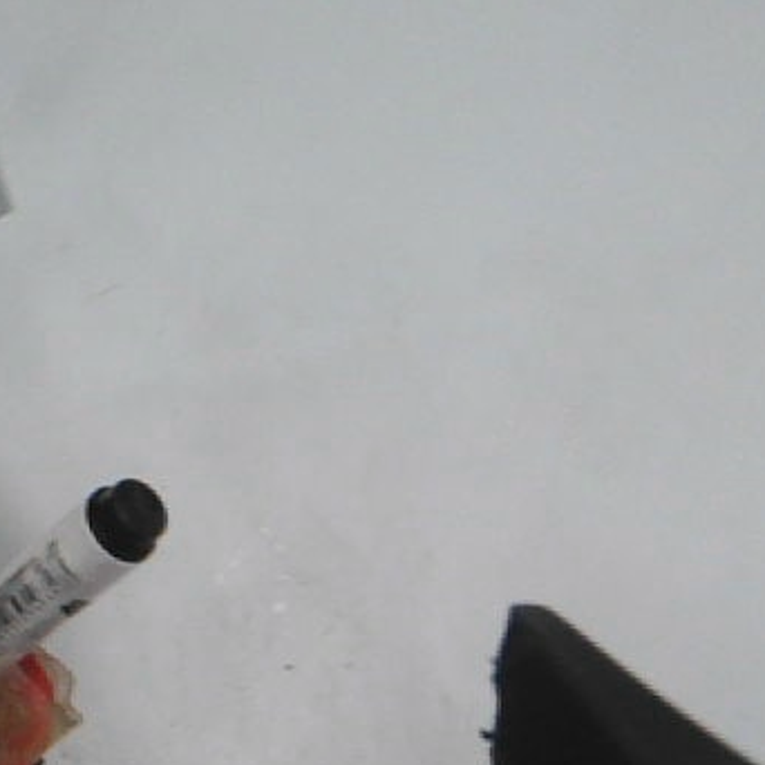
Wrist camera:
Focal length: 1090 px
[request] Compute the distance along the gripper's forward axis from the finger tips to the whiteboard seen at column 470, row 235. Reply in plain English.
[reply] The remaining forward travel before the fingers are even with the whiteboard seen at column 470, row 235 is 24.4 centimetres.
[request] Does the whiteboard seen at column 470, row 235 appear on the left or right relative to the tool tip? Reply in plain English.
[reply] The whiteboard seen at column 470, row 235 lies to the gripper's right.
